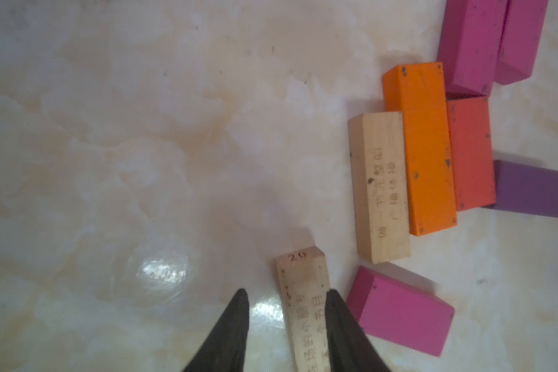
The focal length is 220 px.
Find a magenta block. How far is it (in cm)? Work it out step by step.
Pixel: (398, 314)
Endpoints: (348, 294), (449, 330)
Apparent size = sqrt((449 - 348)^2 + (330 - 294)^2) = 107 px
Actual size: about 6.3 cm
Depth = focal length * actual size / apparent size = 220 * 6.3 / 107 = 13.0 cm
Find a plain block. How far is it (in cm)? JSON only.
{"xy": [300, 270], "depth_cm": 10.6}
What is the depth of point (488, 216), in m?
0.149
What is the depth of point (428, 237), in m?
0.139
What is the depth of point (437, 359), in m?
0.143
